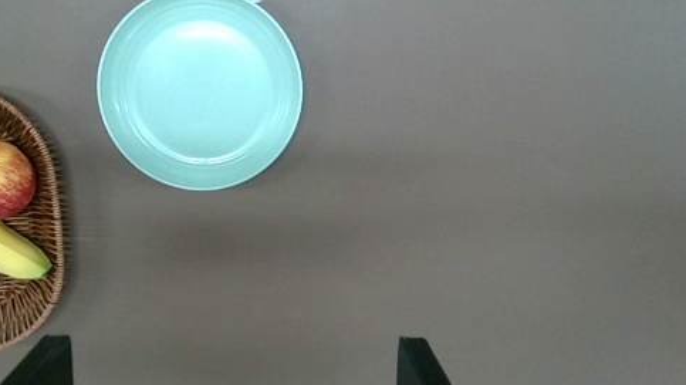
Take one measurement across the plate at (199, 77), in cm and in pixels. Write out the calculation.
Physical span ≈ 19.8 cm
Edge pixels: (97, 88), (301, 88)
Apparent span = 301 - 97 = 204 px
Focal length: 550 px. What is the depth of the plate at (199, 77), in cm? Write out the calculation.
Distance = focal length * physical span / apparent span = 550 * 19.8 / 204 = 53.4 cm
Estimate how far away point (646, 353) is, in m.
0.62
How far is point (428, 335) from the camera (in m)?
0.61
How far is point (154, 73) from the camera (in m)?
0.55
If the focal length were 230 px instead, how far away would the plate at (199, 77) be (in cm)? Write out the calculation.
Distance = focal length * physical span / apparent span = 230 * 19.8 / 204 = 22.3 cm
